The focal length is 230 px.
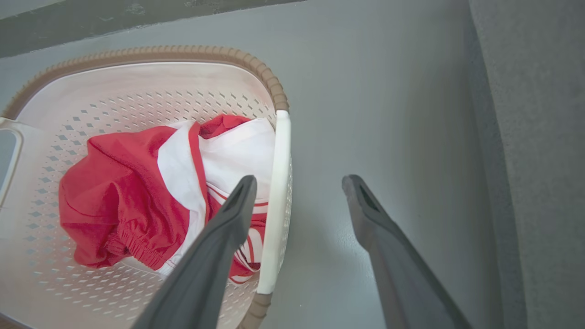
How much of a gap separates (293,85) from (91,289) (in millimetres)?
455

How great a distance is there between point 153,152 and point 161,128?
0.033 m

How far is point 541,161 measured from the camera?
5.56 inches

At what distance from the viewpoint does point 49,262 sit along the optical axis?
225 mm

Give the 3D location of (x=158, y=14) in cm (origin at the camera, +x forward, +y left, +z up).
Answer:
(63.8, 39.5, 44.0)

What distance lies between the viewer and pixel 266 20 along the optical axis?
1.860 ft

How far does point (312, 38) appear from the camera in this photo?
525mm

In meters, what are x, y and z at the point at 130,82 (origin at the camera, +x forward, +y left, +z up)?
(0.227, 0.169, 0.084)

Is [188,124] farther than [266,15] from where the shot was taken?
No

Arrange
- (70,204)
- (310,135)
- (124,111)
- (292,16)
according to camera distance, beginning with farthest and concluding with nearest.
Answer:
(292,16) → (310,135) → (124,111) → (70,204)

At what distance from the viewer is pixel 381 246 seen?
0.072 m

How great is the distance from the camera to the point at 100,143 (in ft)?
0.811

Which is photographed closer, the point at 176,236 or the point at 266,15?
the point at 176,236

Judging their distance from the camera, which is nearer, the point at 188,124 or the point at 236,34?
the point at 188,124

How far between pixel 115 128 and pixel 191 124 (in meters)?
0.118

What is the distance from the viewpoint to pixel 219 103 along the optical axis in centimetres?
24.1

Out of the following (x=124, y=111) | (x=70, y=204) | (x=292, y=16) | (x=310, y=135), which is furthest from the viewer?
(x=292, y=16)

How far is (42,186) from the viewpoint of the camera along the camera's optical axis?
0.235 meters

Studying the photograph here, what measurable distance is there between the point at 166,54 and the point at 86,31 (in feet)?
2.674

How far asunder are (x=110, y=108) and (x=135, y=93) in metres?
0.046

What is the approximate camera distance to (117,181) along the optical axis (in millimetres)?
215

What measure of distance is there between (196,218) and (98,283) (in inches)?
5.44

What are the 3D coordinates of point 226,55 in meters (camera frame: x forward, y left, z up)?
(0.184, 0.055, 0.090)
